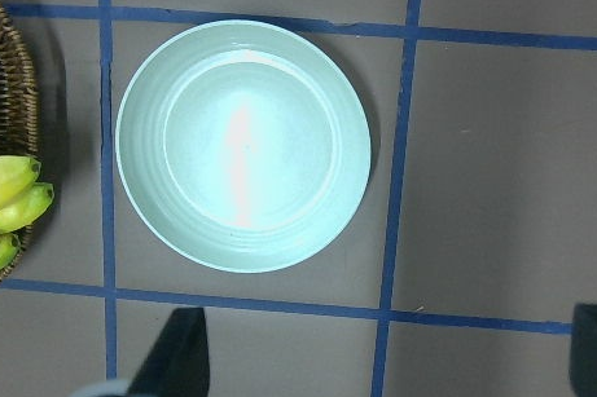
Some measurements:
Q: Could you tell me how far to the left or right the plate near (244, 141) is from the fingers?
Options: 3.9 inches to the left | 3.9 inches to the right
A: 3.9 inches to the left
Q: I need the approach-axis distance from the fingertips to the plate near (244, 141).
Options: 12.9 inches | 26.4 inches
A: 12.9 inches
